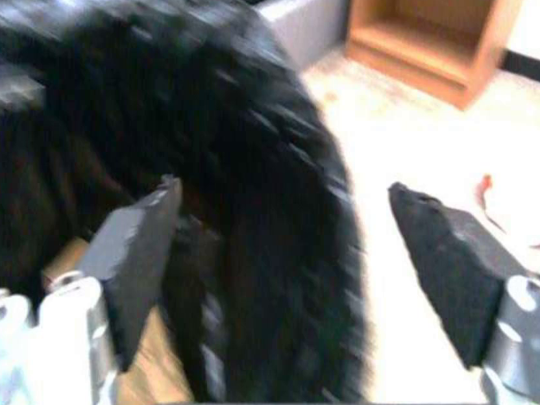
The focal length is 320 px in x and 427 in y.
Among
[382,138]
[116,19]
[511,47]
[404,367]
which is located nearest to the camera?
[116,19]

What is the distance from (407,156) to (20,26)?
0.760 m

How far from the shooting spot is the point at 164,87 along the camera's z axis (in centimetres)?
20.0

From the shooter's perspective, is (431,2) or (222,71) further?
(431,2)

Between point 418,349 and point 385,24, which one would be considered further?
point 385,24

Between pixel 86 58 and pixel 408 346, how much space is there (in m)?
0.488

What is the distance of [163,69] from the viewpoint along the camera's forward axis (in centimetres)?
19.3

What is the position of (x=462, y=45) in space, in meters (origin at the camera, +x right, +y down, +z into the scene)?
(0.603, -0.371, 0.998)

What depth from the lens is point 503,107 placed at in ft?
2.994

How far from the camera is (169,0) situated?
0.588 feet

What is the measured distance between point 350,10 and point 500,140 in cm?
59.1

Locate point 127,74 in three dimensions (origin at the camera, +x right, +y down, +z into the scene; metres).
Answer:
(-0.088, -0.059, 0.192)

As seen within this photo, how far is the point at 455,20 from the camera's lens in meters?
1.072

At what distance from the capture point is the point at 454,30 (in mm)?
1074

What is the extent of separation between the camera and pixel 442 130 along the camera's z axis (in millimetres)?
837

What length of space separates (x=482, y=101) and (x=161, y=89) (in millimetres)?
1019

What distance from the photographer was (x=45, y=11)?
0.163 m
